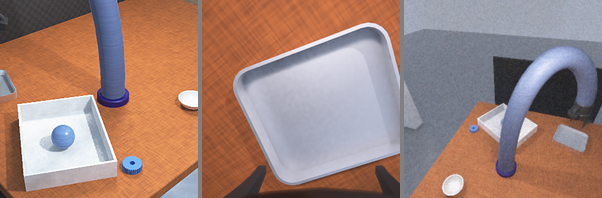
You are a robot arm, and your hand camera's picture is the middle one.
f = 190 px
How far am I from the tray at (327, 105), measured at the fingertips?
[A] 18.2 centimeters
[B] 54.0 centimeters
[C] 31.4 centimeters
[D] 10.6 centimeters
D
